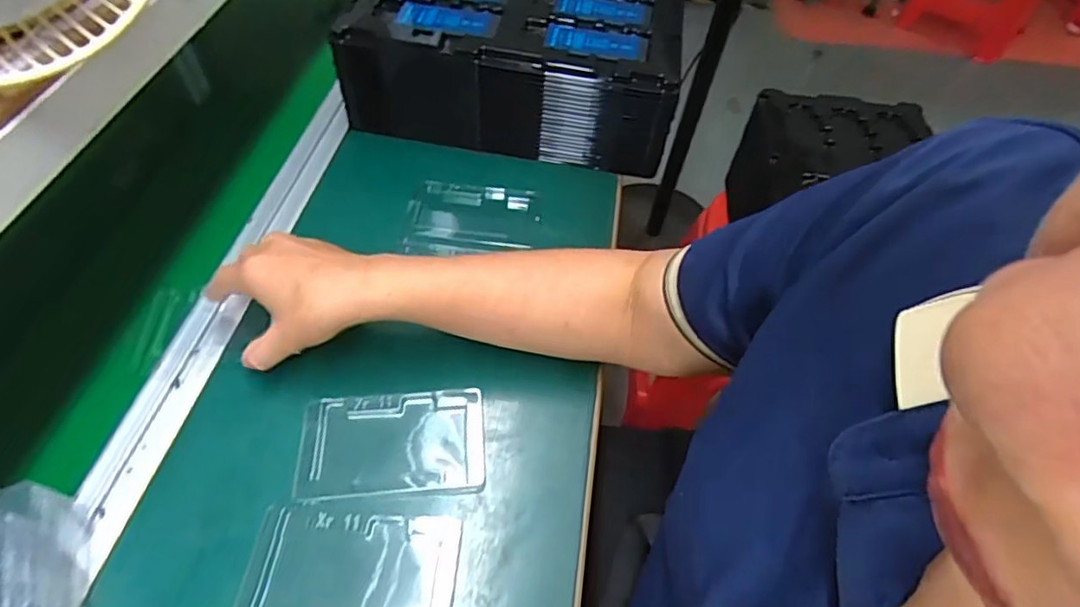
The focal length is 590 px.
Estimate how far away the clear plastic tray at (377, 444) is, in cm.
42.5
